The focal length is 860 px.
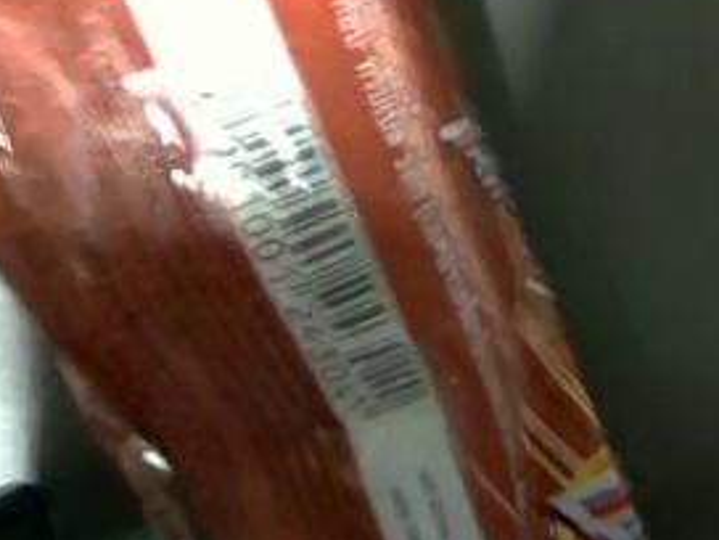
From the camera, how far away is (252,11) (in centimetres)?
7.3

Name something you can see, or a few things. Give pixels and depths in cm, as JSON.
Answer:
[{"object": "red packet", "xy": [265, 281], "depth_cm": 7.8}]

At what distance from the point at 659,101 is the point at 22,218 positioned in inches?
2.49

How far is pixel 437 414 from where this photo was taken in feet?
0.27

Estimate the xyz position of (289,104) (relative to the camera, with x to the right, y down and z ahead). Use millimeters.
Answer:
(-6, -14, 75)

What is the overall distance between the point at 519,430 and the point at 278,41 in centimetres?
4.3

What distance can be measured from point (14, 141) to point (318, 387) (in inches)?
1.38

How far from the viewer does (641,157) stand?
89 millimetres

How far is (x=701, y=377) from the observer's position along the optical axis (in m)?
0.10

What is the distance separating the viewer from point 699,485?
0.10 metres

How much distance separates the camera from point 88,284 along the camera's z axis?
0.08 m

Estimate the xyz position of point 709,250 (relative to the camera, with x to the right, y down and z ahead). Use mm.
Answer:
(38, -2, 91)

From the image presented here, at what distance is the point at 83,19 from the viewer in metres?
0.07

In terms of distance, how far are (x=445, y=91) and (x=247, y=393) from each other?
0.03 meters

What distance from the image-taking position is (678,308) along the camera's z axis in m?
0.09
